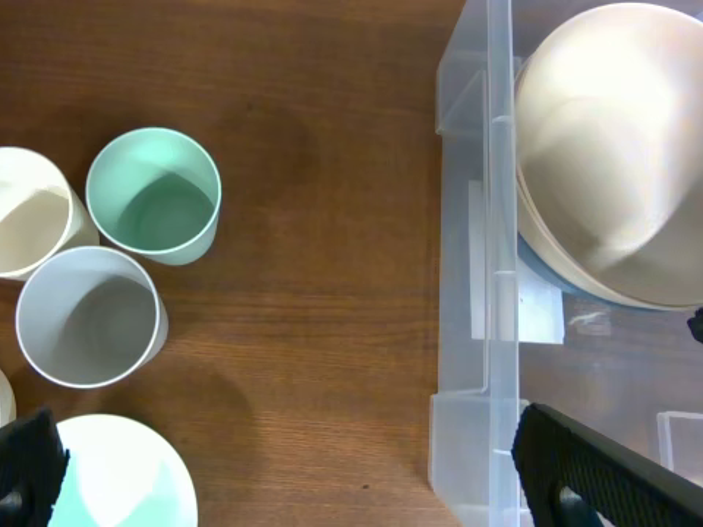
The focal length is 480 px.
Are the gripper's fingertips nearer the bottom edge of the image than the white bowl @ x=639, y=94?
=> Yes.
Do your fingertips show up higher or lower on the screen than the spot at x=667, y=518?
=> Higher.
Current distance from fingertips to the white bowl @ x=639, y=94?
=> ~0.403 meters.
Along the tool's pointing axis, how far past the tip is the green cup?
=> ~0.260 meters.
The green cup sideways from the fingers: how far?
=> Left: 0.100 meters.
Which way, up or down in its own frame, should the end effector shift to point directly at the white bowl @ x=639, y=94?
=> Up.
